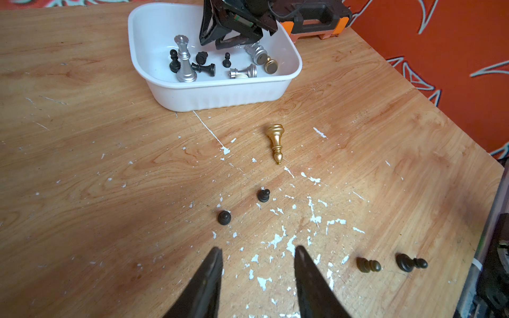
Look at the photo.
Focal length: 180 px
1. How much approach distance remains between the fingertips and the storage box seen at (220, 96), in millimeters?
207mm
2. Across and up/down, how far is the storage box seen at (220, 96) from where the TCP is pointing, in millimeters?
54mm left; 40mm up
